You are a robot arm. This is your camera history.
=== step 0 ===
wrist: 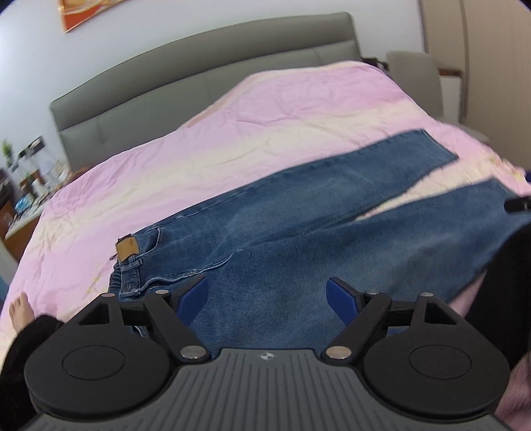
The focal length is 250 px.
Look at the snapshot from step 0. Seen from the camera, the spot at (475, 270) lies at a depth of 262 millimetres.
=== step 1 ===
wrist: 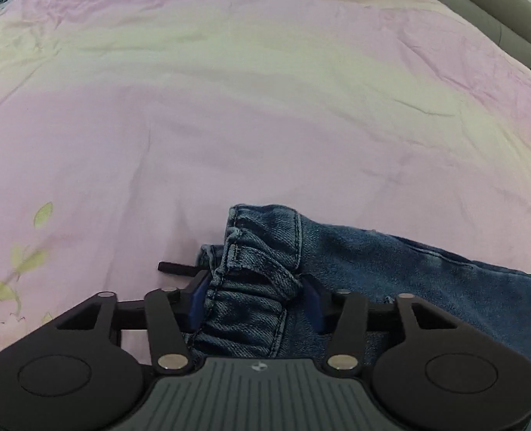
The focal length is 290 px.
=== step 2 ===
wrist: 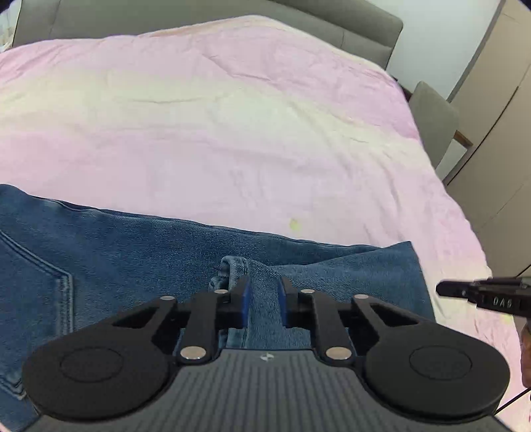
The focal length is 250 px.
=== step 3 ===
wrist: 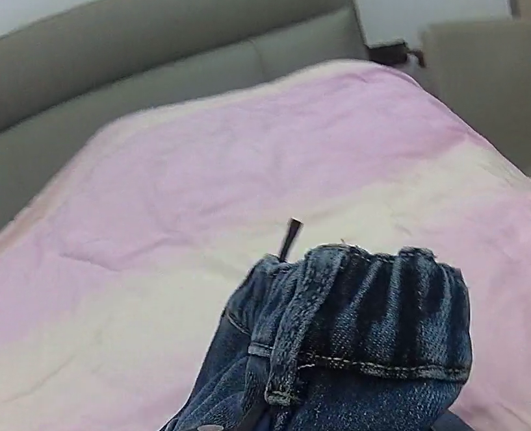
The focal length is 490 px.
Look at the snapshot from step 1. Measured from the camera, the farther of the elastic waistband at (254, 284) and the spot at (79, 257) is the spot at (79, 257).
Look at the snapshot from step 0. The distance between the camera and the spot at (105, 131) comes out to 1091 millimetres.
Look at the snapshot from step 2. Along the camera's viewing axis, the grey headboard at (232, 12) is 788 millimetres out.
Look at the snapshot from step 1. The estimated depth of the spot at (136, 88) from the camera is 274 millimetres.
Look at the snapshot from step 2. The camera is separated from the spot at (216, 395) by 47 millimetres.
